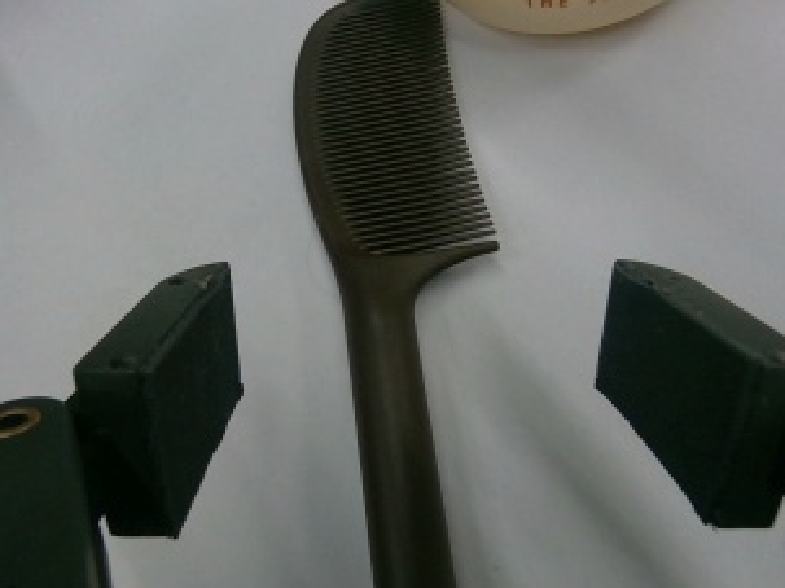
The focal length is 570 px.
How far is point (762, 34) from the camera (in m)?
0.161
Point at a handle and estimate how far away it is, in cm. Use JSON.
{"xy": [405, 511], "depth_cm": 13.4}
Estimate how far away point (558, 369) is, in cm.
14.6
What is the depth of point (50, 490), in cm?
5.8
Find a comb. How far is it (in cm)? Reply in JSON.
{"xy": [382, 148], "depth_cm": 17.1}
